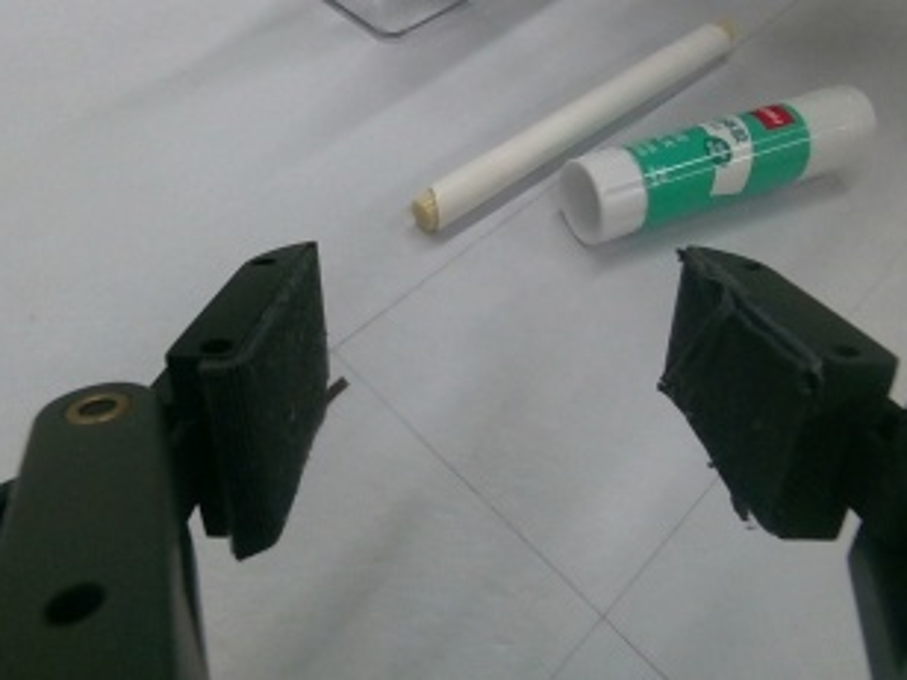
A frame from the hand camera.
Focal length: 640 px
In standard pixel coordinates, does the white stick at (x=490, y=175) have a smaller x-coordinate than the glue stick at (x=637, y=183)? yes
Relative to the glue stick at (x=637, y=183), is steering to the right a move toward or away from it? toward
